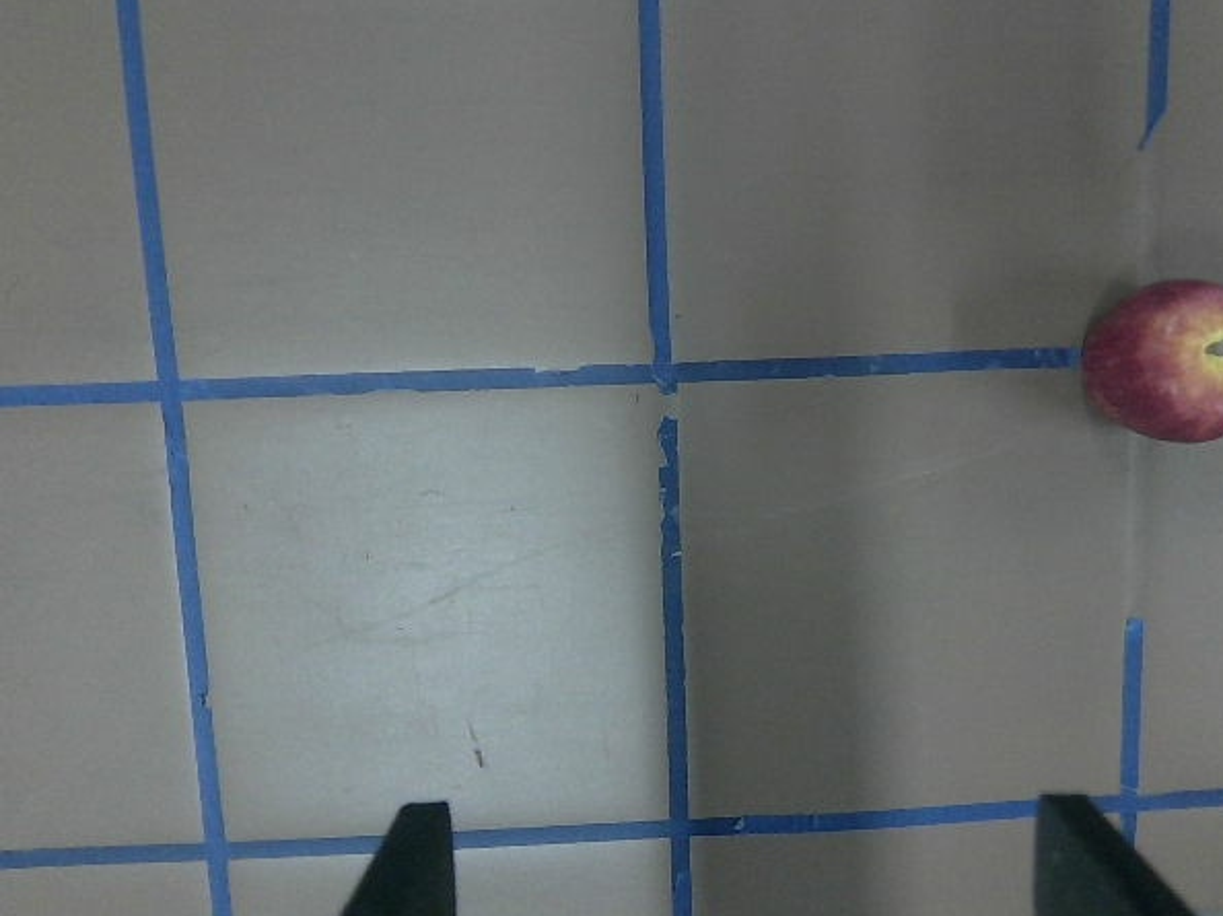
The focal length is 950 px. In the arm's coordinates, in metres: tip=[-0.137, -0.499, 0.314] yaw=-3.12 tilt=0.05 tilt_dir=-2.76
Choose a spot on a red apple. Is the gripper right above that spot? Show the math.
Red apple: pixel (1182, 363)
Going straight down, the gripper lands at: (665, 528)
Offset right in the image ≈ 0.225 m
Offset up in the image ≈ 0.078 m
Image right, in the arm's axes = (cos(yaw), sin(yaw)) = (cos(-3.12), sin(-3.12)) = (-1.000, -0.022)
Image up, in the arm's axes = (-sin(yaw), cos(yaw)) = (0.022, -1.000)
Move = offset right × image right + offset up × image up = 0.225 × (-1.000, -0.022) + 0.078 × (0.022, -1.000) = (-0.223, -0.083) m
Goal = tip + move = (-0.137, -0.499) + (-0.223, -0.083) = (-0.360, -0.582) m
Length of the move = √((-0.223)² + (-0.083)²) = 0.238 m
Lined up (within 0.02 m)? 0.238 ≥ 0.02, so no
